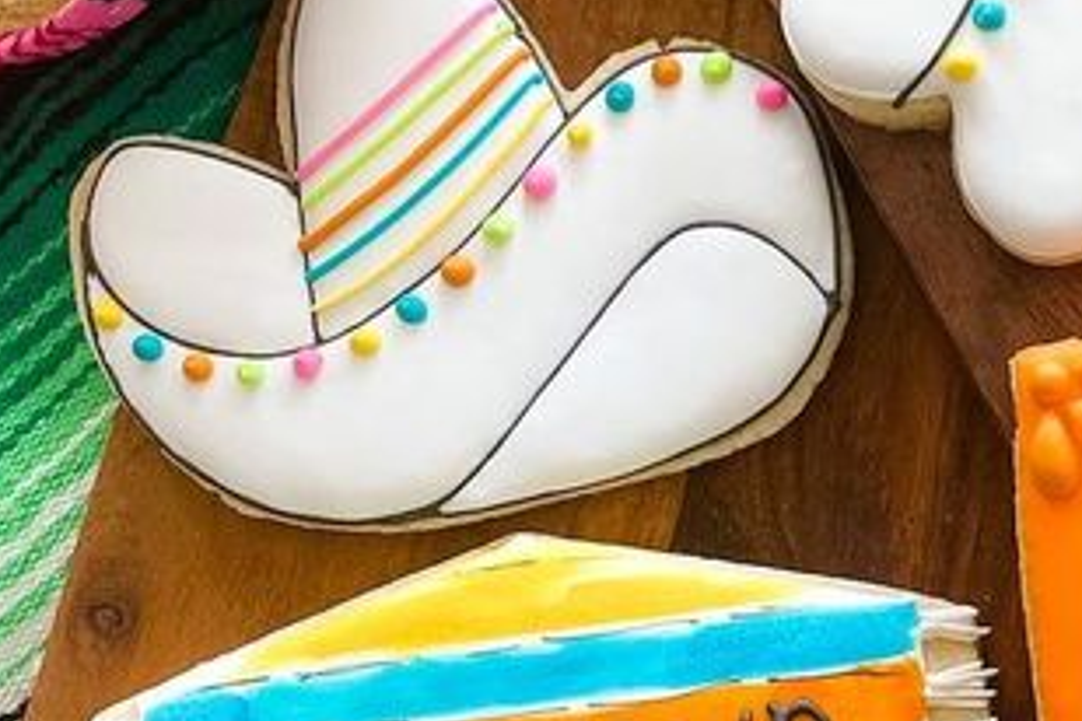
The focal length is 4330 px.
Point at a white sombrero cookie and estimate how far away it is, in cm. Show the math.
Location: (467, 264)
Edge pixels: (82, 292), (845, 236)
Span in the image = sqrt((845 - 82)**2 + (292 - 236)**2) = 765 px
True span ~ 8.8 cm
Distance = focal length * true span / span in the image = 4330 * 8.8 / 765 = 49.8 cm
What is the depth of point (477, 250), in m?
0.49
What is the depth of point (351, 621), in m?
0.49
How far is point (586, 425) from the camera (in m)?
0.49
